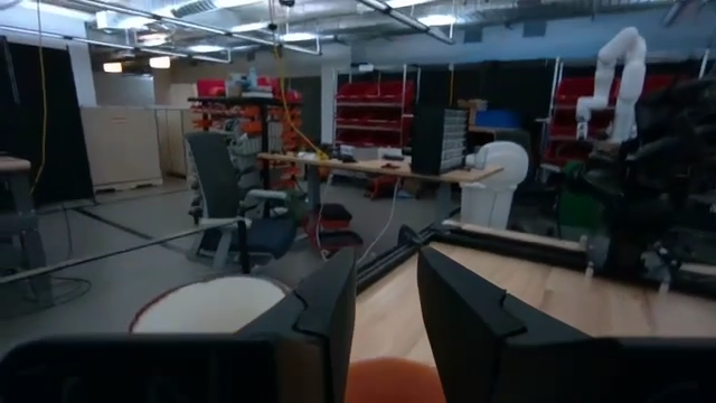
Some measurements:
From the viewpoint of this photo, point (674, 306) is 0.55 m away.
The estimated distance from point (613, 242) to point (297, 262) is 2.21 m.
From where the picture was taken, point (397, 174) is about 2.11 m away.
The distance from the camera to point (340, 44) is 4.98 m.
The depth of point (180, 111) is 4.99 m.
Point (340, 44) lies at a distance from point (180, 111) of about 2.40 m.
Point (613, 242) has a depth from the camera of 0.64 m.
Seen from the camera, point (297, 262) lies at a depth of 2.62 m.
